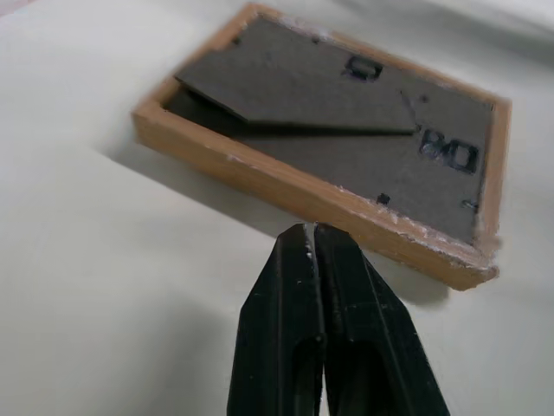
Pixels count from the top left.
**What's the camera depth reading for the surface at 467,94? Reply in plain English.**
The surface at 467,94 has a depth from the camera of 20.2 cm.

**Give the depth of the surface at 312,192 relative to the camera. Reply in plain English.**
Looking through the camera, the surface at 312,192 is about 14.4 cm away.

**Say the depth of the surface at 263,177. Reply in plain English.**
Along the camera's viewing axis, the surface at 263,177 is 14.7 cm out.

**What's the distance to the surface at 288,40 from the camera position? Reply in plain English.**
The camera's distance to the surface at 288,40 comes out to 19.9 cm.

